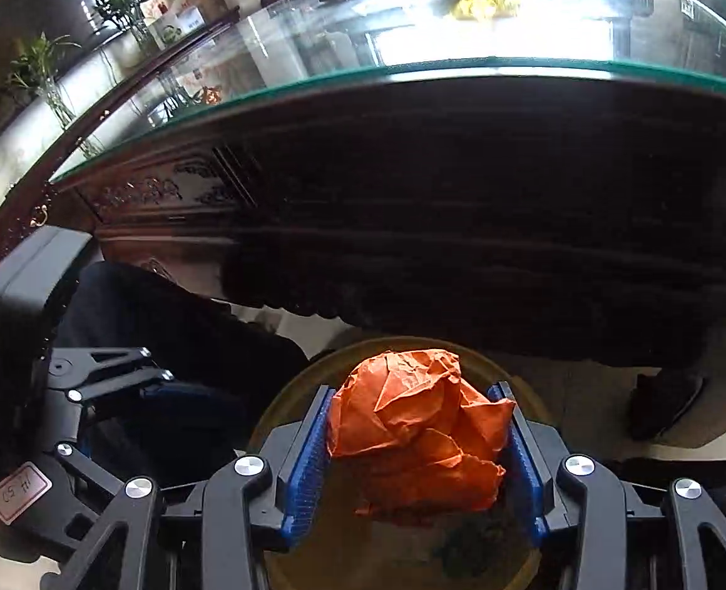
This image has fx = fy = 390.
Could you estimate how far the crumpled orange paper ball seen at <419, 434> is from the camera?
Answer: 3.4 inches
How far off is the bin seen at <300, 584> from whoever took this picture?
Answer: 10.9 inches
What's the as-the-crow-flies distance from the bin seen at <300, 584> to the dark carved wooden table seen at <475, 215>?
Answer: 13.7 inches
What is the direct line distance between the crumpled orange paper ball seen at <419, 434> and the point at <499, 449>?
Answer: 0.9 inches
